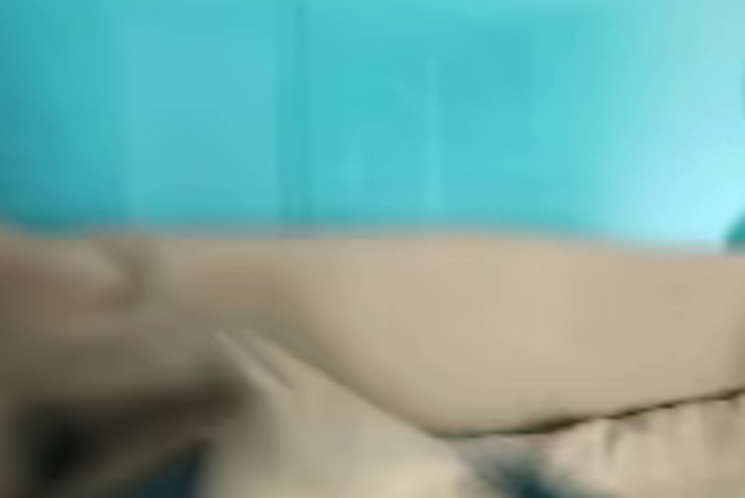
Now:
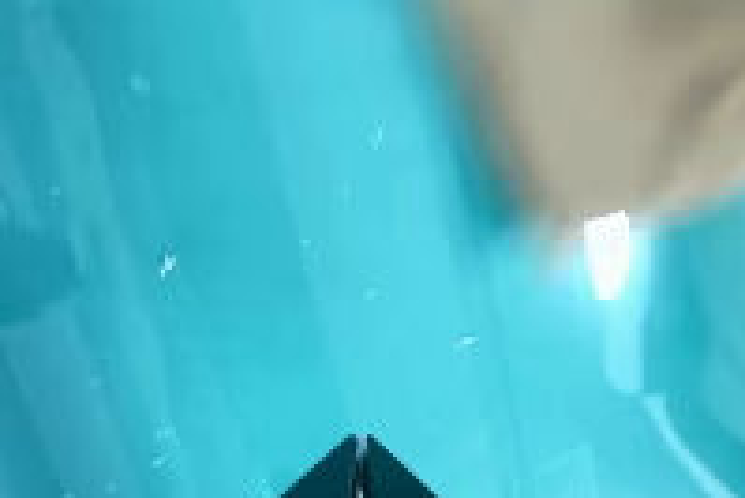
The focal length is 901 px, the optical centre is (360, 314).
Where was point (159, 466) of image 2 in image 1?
out of view
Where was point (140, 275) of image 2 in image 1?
out of view
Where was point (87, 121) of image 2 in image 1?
out of view
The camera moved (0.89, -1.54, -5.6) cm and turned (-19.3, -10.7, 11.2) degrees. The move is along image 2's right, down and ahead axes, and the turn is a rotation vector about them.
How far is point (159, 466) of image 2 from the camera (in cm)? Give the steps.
Same point in image 1: out of view, so can't triangulate
Depth ~ 33.1 cm
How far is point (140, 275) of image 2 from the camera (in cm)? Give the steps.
Same point in image 1: out of view, so can't triangulate
Depth ~ 31.4 cm
